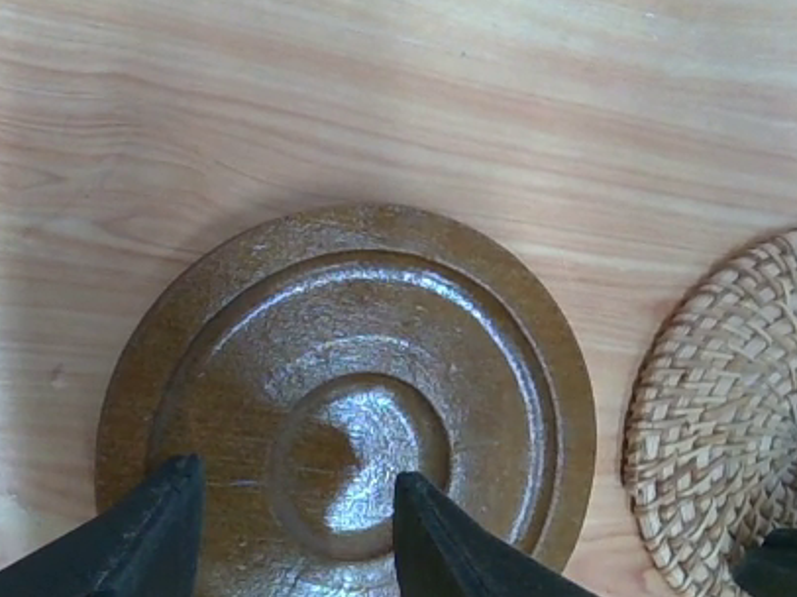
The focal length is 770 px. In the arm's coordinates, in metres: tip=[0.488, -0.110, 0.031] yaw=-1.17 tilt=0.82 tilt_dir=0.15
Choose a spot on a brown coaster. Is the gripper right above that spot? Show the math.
Brown coaster: at (344, 350)
Going straight down, the gripper lands at: (282, 474)
Gap right in the image ≈ 0.012 m
Gap up in the image ≈ 0.025 m
Image right, in the arm's axes = (cos(yaw), sin(yaw)) = (cos(-1.17), sin(-1.17)) = (0.390, -0.921)
Image up, in the arm's axes = (-sin(yaw), cos(yaw)) = (0.921, 0.390)
Move = gap right × image right + gap up × image up = 0.012 × (0.390, -0.921) + 0.025 × (0.921, 0.390) = (0.028, -0.001) m
New position = tip + move = (0.488, -0.110) + (0.028, -0.001) = (0.516, -0.111) m
Length of the move = √(0.028² + (-0.001)²) = 0.028 m
Lined up (within 0.02 m)? 0.028 ≥ 0.02, so no
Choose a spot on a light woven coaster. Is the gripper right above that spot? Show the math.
Light woven coaster: at (770, 409)
Going straight down, the gripper lands at: (282, 474)
Gap right in the image ≈ 0.128 m
Gap up in the image ≈ 0.012 m
Image right, in the arm's axes = (cos(yaw), sin(yaw)) = (cos(-1.17), sin(-1.17)) = (0.390, -0.921)
Image up, in the arm's axes = (-sin(yaw), cos(yaw)) = (0.921, 0.390)
Move = gap right × image right + gap up × image up = 0.128 × (0.390, -0.921) + 0.012 × (0.921, 0.390) = (0.061, -0.113) m
New position = tip + move = (0.488, -0.110) + (0.061, -0.113) = (0.549, -0.223) m
Length of the move = √(0.061² + (-0.113)²) = 0.128 m
Lined up (within 0.02 m)? 0.128 ≥ 0.02, so no
